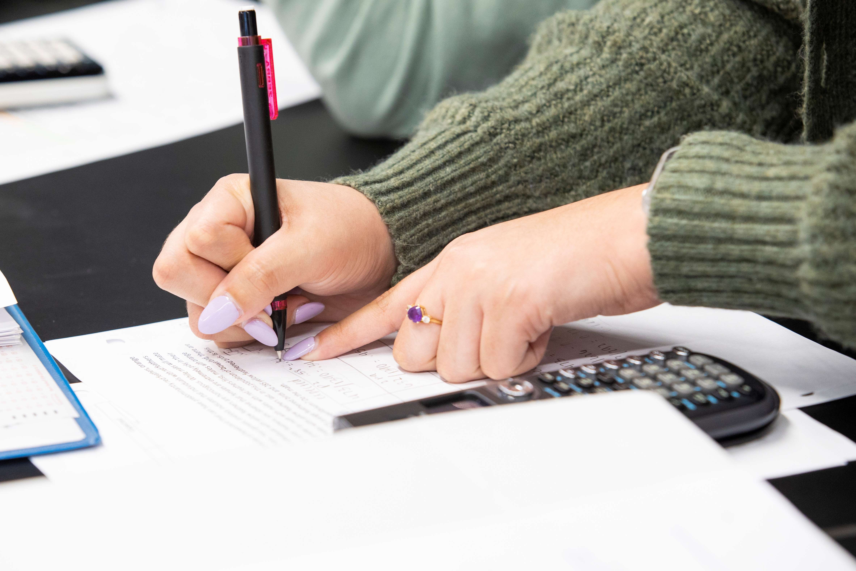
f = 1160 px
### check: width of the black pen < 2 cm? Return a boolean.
True

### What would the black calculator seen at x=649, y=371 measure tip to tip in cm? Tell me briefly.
That's around 16.1 cm.

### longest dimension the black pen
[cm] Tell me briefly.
14.1 cm, roughly.

